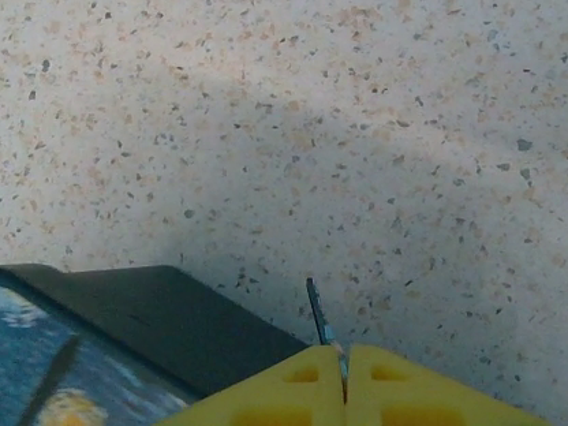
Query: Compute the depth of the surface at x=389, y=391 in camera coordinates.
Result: 75 mm
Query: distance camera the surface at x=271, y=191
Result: 176 mm
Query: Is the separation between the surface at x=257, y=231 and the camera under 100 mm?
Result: no
